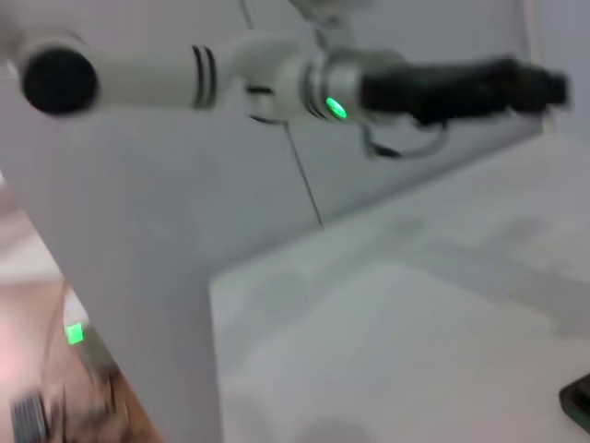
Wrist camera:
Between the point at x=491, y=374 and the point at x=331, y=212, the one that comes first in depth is the point at x=491, y=374.
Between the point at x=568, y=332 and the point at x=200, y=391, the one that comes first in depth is the point at x=568, y=332.
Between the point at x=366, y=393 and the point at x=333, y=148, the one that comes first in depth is the point at x=366, y=393.
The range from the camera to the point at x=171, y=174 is 87.3 centimetres.
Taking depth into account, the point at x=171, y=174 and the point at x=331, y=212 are 27.5 centimetres apart.
